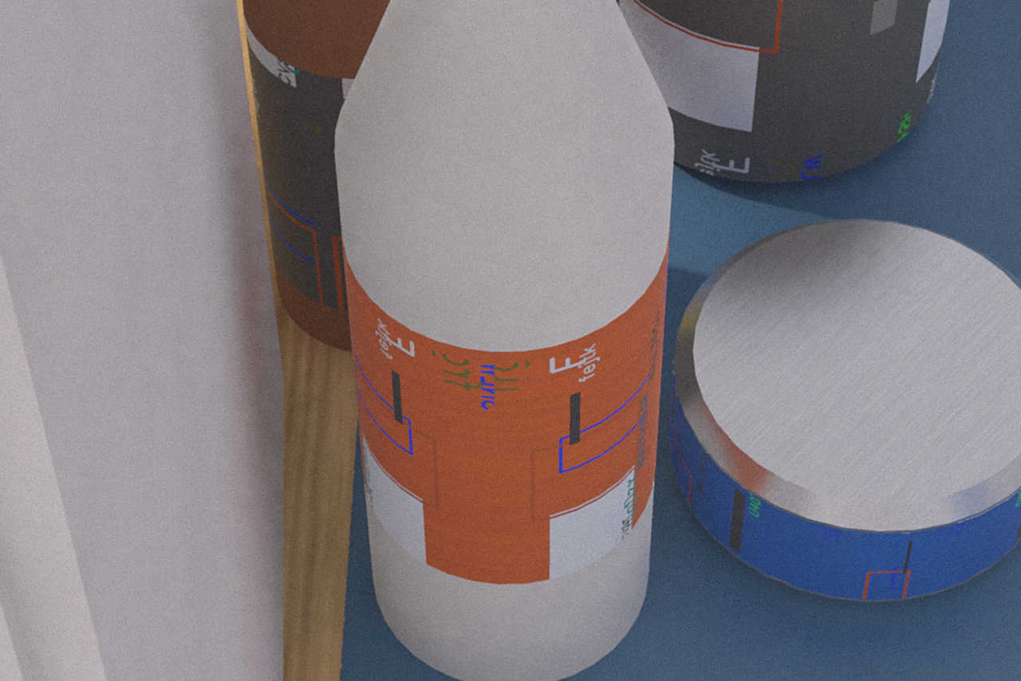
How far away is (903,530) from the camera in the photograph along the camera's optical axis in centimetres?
54.1

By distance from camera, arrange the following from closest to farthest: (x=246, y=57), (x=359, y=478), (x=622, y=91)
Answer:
(x=622, y=91)
(x=359, y=478)
(x=246, y=57)

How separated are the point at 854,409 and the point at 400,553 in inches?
4.01

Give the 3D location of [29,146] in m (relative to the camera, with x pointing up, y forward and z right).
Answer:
(0.018, 0.241, -0.044)

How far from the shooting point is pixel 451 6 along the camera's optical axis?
42.0cm

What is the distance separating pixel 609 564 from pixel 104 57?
0.253 meters

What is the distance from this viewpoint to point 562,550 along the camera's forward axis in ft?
1.695

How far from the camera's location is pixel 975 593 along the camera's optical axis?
0.568 meters

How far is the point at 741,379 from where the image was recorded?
56.0 centimetres

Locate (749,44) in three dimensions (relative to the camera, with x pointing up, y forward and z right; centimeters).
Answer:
(6.7, 59.8, 5.4)

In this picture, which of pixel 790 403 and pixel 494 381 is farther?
pixel 790 403

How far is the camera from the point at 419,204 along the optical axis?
17.46 inches

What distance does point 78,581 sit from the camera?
0.859ft

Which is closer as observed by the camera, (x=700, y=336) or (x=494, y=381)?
(x=494, y=381)

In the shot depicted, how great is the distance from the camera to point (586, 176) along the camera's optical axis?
0.441 m

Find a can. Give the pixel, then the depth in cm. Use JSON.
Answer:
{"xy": [853, 409], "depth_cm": 55.5}

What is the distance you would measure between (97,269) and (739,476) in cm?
28.2

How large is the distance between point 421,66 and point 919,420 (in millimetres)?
170
